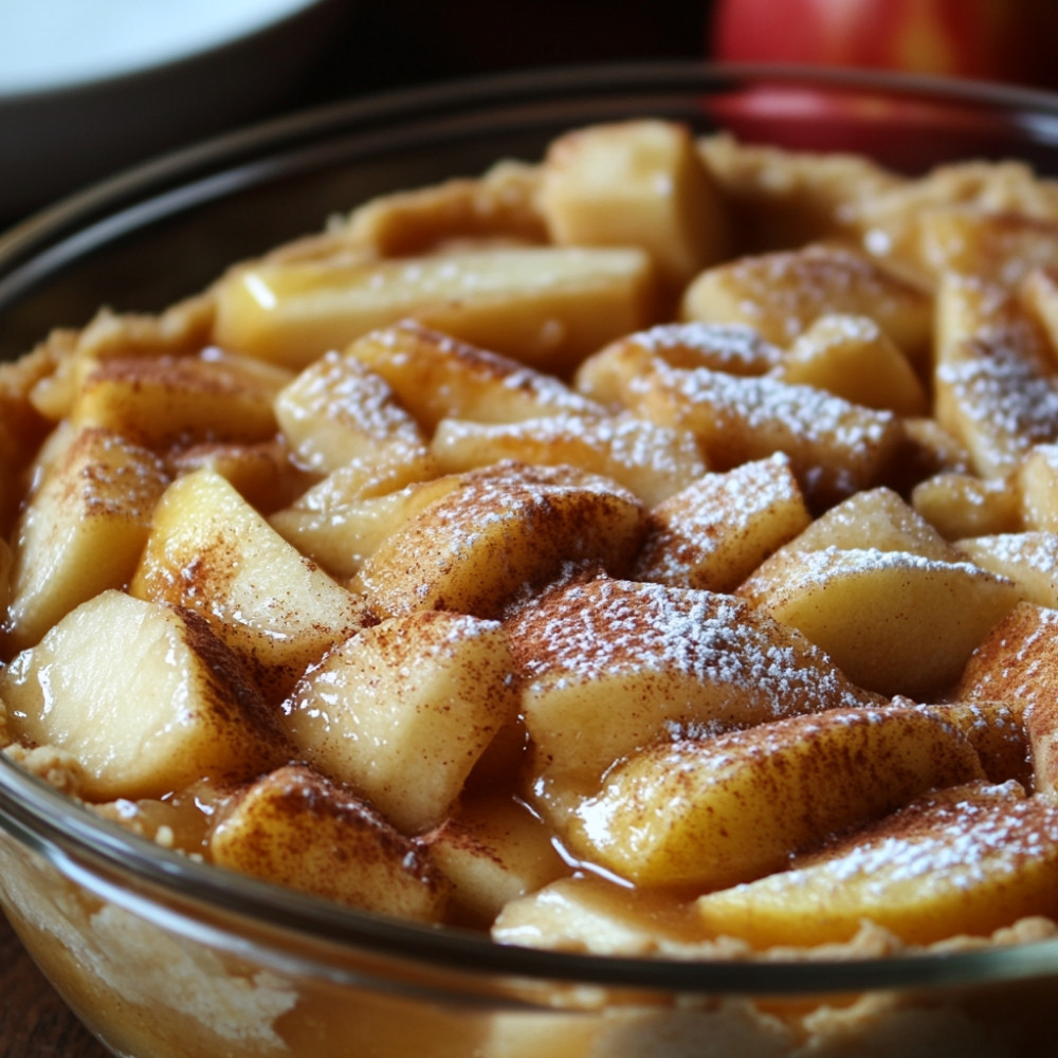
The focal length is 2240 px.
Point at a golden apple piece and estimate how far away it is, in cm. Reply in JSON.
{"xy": [445, 301], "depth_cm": 32.3}
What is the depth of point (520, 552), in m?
0.27
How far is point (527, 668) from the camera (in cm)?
25.2
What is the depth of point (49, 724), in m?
0.26
